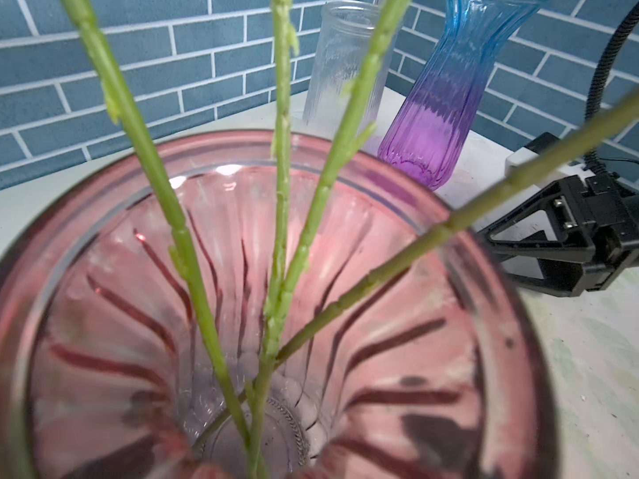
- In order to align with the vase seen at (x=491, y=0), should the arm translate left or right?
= right
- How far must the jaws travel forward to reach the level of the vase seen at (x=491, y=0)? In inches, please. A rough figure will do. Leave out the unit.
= 11
